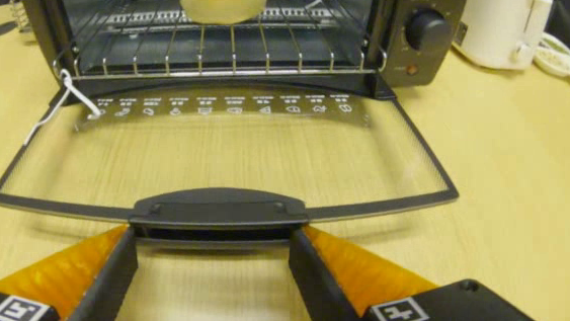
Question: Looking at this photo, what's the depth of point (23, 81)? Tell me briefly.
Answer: Maybe 253 mm.

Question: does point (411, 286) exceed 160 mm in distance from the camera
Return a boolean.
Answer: false

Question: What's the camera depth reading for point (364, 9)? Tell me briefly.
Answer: The camera is 224 mm from point (364, 9).

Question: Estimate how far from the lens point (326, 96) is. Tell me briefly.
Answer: Maybe 278 mm.

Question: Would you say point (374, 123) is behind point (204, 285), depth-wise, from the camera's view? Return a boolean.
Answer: true

